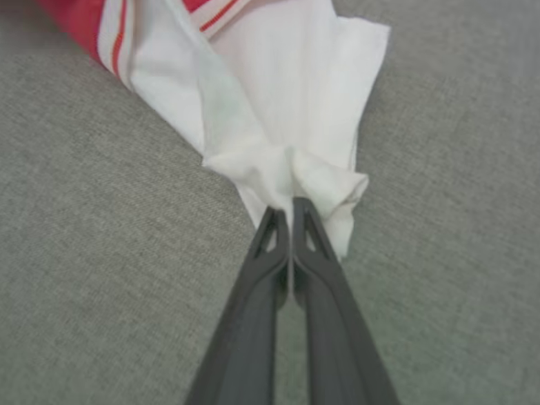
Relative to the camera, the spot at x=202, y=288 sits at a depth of 127mm.
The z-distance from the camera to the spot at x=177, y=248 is 130mm.
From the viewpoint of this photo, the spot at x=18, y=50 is 148mm away.
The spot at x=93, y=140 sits 139mm from the camera.
